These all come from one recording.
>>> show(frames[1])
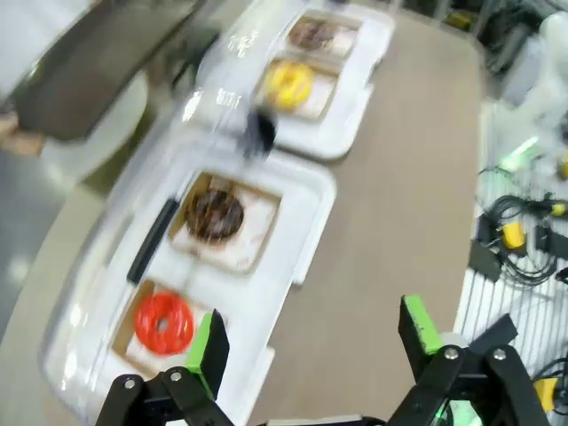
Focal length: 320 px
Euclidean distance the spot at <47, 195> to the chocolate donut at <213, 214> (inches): 65.0
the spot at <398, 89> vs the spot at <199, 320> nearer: spot at <199, 320>
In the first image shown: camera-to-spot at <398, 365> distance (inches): 16.4
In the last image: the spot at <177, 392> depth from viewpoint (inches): 3.5
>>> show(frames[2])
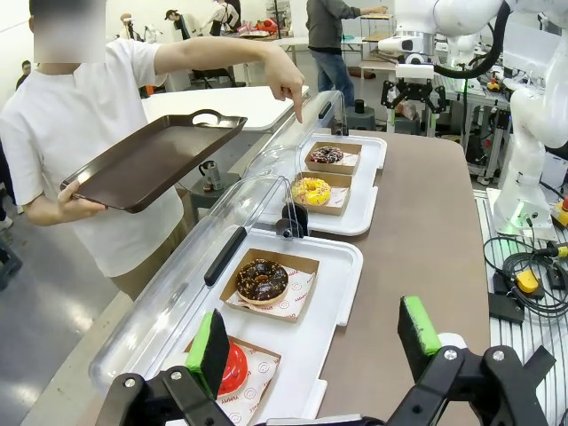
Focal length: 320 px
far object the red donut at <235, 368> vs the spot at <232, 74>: spot at <232, 74>
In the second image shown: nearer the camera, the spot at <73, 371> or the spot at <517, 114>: spot at <517, 114>
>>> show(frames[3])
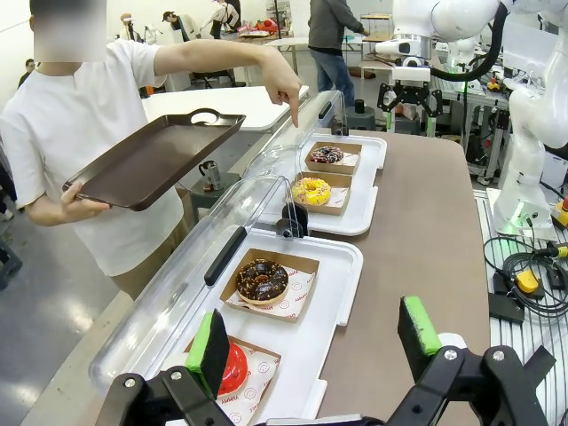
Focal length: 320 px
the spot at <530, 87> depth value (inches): 65.4
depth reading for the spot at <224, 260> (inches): 14.5
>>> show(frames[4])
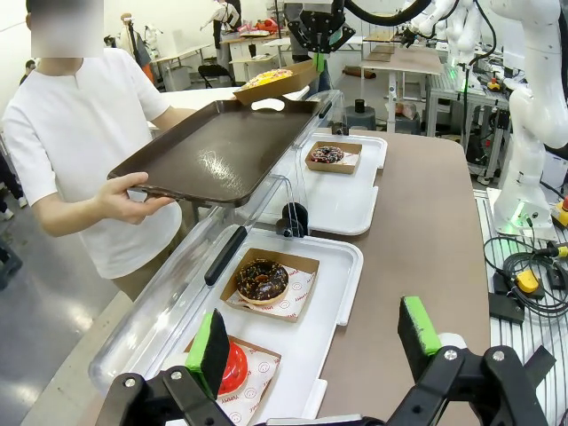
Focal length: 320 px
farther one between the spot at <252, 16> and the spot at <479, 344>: spot at <252, 16>
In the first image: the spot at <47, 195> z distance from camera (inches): 59.9
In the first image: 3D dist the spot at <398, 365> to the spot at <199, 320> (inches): 11.7
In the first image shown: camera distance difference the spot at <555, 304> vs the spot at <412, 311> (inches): 17.5
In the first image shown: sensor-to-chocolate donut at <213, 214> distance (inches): 18.7
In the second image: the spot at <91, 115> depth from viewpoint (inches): 21.6
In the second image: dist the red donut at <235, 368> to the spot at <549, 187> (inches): 47.7
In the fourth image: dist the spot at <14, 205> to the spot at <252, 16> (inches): 142.6
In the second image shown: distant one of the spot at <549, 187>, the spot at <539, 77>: spot at <539, 77>
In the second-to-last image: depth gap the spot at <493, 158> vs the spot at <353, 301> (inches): 58.4
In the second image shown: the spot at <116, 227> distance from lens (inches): 26.5
